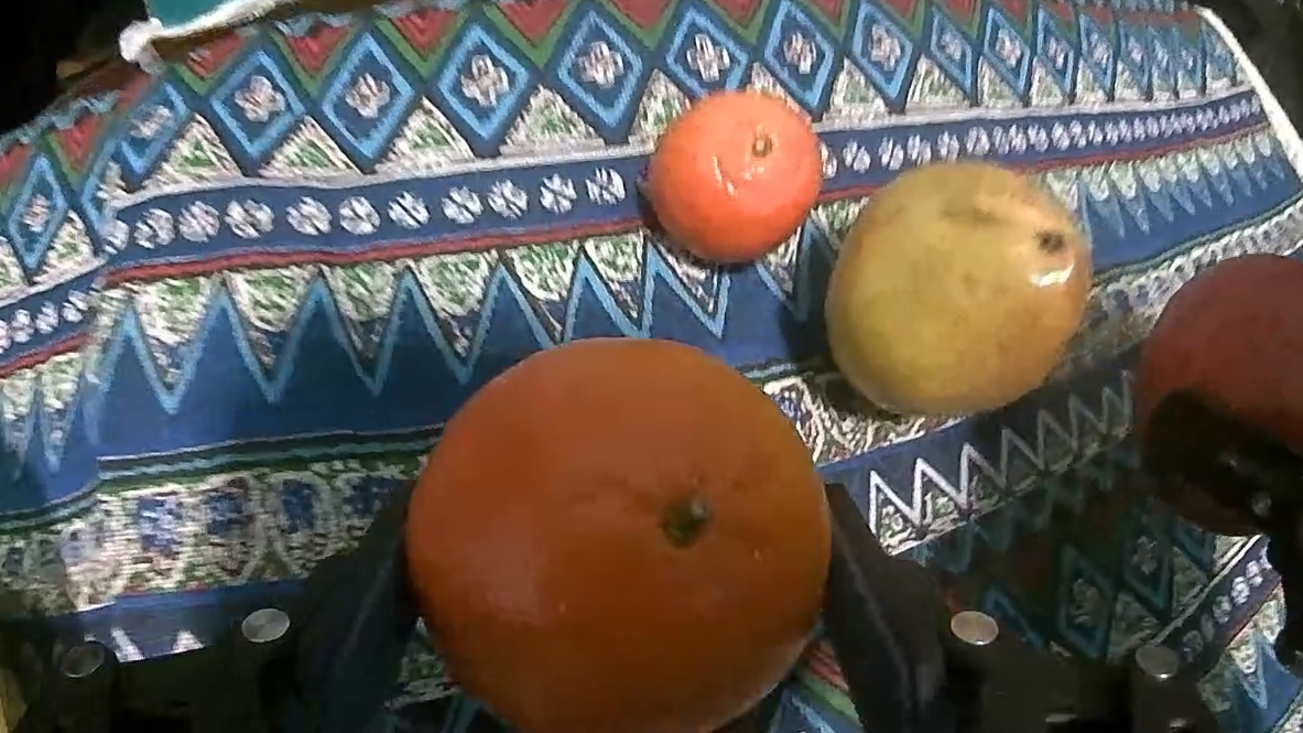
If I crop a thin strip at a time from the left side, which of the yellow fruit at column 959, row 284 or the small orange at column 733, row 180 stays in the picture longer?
the yellow fruit
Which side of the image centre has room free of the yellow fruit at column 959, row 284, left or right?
left
